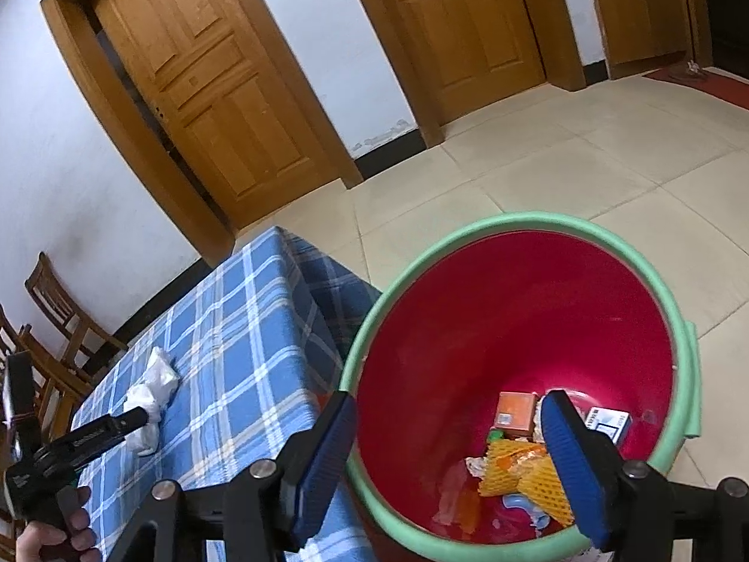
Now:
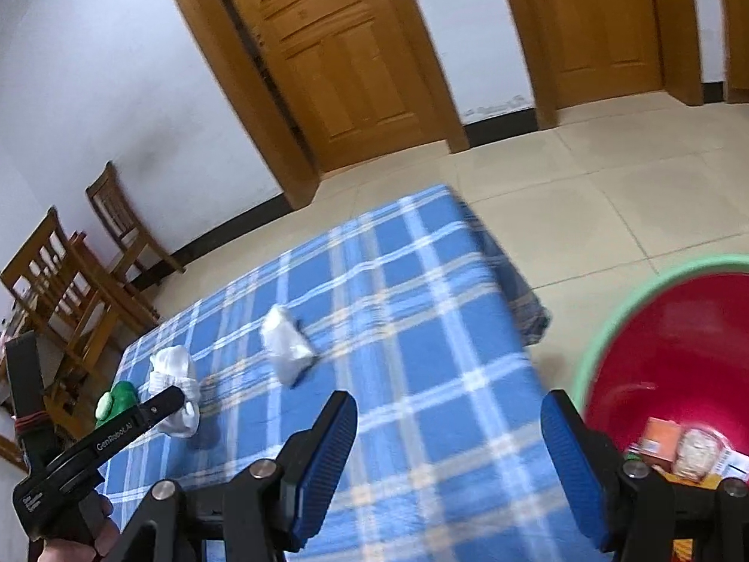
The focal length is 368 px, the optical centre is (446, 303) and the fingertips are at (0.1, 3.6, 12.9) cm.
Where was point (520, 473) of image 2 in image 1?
[278, 434]
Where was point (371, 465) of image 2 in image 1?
[204, 447]
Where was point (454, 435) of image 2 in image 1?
[246, 415]
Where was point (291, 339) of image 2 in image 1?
[162, 370]
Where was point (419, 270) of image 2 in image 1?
[243, 301]
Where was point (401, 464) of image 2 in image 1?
[218, 442]
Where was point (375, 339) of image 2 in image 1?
[212, 359]
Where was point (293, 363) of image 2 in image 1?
[163, 388]
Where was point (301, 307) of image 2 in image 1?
[176, 348]
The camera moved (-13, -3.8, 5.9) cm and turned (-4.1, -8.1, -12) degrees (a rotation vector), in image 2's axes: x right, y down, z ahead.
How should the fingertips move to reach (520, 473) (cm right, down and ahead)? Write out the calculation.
Same point in image 1: (278, 434)
Lens distortion: too large to triangulate
Estimated depth ≈ 17.1 cm
Right of the camera ≈ 3.8 cm
Down from the camera ≈ 8.7 cm
From the fingertips = (right, down, depth) - fingertips = (3.8, 8.7, 17.1) - (0.1, 3.6, 12.9) = (3.7, 5.1, 4.2) cm
If I closed now, would that point be between the fingertips? no
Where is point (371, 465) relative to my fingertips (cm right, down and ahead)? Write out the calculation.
Same point in image 1: (204, 447)
Lens distortion: too large to triangulate
Estimated depth ≈ 20.0 cm
Right of the camera ≈ -4.4 cm
Down from the camera ≈ 9.6 cm
From the fingertips = (right, down, depth) - fingertips = (-4.4, 9.6, 20.0) - (0.1, 3.6, 12.9) = (-4.5, 6.0, 7.1) cm
If I closed now, would that point be between the fingertips? no
